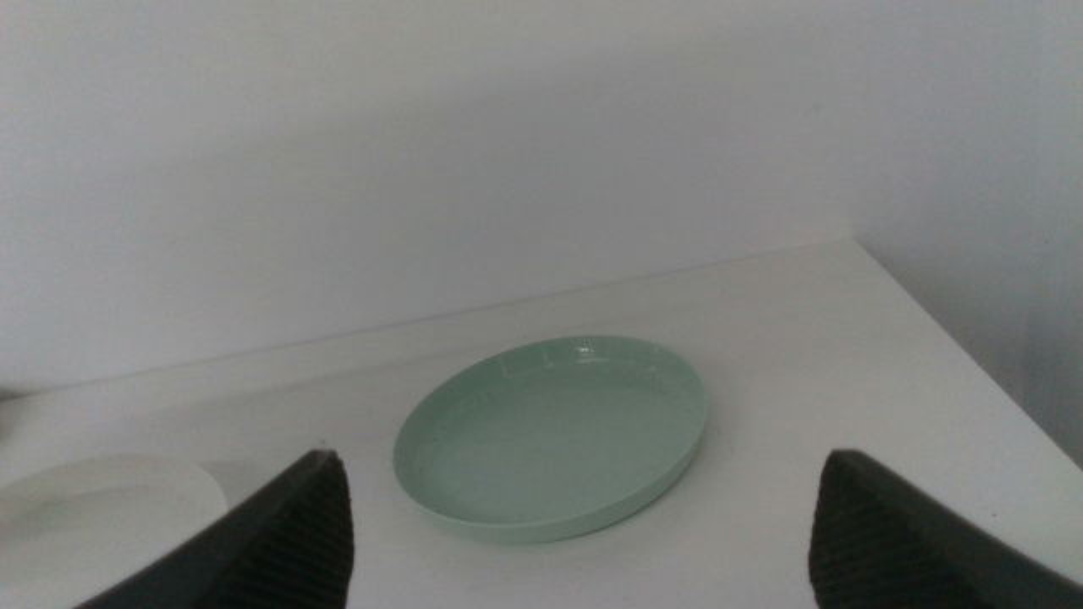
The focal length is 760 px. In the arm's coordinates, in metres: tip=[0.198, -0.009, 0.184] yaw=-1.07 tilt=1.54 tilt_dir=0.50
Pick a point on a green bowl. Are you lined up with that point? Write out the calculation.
Green bowl: pixel (550, 438)
Going straight down, the gripper lands: below the picture
Error right in the picture ≈ -0.036 m
Error up in the picture ≈ 0.292 m
Picture right, in the arm's axes = (cos(yaw), sin(yaw)) = (cos(-1.07), sin(-1.07)) = (0.480, -0.877)
Picture up, in the arm's axes = (-sin(yaw), cos(yaw)) = (0.877, 0.480)
Move = error right × picture right + error up × picture up = -0.036 × (0.480, -0.877) + 0.292 × (0.877, 0.480) = (0.239, 0.172) m
New position = tip + move = (0.198, -0.009) + (0.239, 0.172) = (0.437, 0.163) m
Length of the move = √(0.239² + 0.172²) = 0.294 m
Lined up (within 0.02 m)? 0.294 ≥ 0.02, so no
